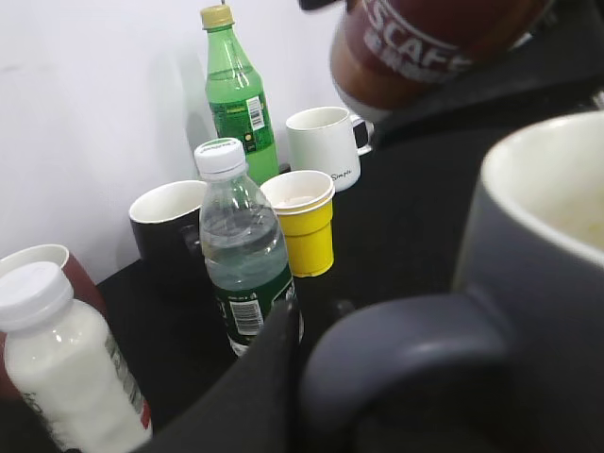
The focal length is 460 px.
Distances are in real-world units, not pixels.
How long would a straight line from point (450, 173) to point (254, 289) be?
about 13.7 in
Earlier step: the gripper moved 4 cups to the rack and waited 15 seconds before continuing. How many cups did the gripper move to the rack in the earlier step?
4 cups
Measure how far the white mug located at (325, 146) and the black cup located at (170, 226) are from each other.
about 9.3 in
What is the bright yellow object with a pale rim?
A cup
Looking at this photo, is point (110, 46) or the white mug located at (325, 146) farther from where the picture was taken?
the white mug located at (325, 146)
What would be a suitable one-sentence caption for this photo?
Assorted mugs and bottles stand on a dark surface in front of a pale wall, with more mugs close to the camera.
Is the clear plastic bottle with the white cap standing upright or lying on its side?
Standing upright
